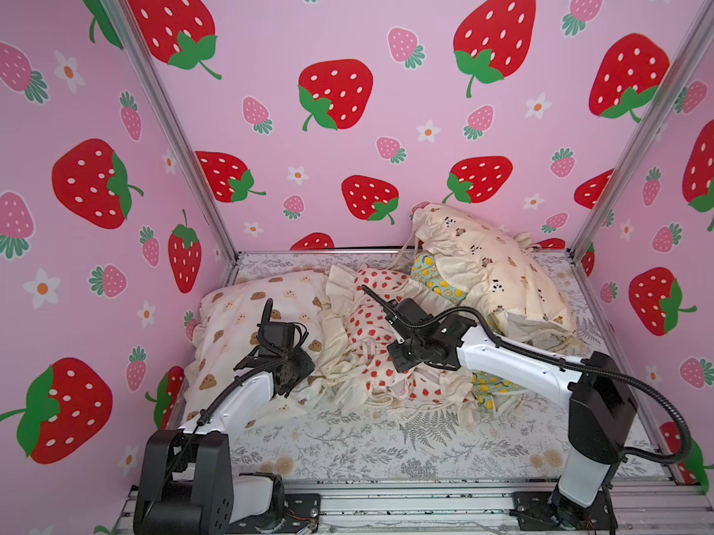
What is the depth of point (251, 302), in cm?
96.0
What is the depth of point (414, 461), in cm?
82.4
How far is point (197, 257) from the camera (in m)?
1.071
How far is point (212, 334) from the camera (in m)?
0.947
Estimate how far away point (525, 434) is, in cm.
86.0
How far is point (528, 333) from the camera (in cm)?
90.6
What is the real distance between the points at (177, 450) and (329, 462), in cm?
43.2
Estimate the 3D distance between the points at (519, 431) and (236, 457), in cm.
66.3
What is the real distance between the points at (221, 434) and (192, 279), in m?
0.733
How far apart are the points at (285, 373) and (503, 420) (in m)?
0.542
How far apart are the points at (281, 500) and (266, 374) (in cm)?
26.3
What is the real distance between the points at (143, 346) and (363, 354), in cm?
49.7
